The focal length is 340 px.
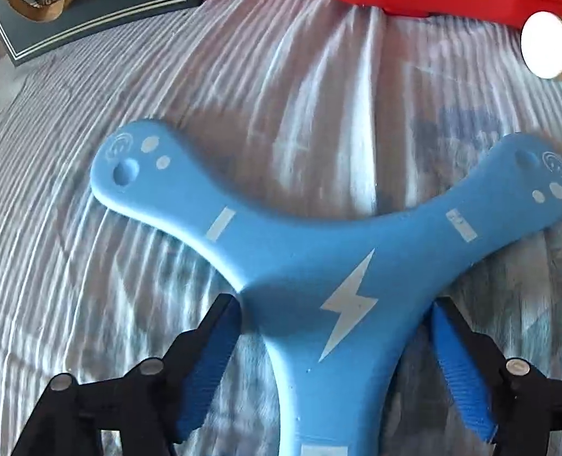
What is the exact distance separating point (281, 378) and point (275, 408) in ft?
0.04

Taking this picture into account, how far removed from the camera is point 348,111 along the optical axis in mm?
162

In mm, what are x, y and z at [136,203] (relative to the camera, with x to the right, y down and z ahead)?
(-66, -10, 141)

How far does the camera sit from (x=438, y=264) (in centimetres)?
11.1

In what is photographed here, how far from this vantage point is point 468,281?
114mm

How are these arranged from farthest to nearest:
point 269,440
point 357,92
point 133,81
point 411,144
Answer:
1. point 133,81
2. point 357,92
3. point 411,144
4. point 269,440

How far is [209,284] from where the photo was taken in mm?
128

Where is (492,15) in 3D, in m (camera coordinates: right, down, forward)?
(0.151, -0.160, 0.172)

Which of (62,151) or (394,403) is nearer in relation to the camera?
(394,403)

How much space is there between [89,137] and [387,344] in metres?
0.20

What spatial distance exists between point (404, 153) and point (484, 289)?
7.2cm

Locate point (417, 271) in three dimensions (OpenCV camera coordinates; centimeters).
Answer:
(4.8, 1.6, 11.1)

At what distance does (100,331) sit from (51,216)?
79 mm

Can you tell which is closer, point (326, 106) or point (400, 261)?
point (400, 261)

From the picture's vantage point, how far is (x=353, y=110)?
0.530 feet

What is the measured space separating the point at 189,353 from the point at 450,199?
11.2 cm

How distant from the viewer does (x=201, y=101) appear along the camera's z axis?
179 millimetres

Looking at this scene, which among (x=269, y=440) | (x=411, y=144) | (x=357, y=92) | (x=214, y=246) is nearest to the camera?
(x=269, y=440)

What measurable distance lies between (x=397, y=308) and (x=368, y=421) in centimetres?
4.0

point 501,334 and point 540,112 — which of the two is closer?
point 501,334

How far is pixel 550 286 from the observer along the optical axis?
10.5 cm

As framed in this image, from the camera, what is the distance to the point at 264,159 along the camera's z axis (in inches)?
6.00

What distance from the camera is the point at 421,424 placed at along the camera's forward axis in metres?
0.09
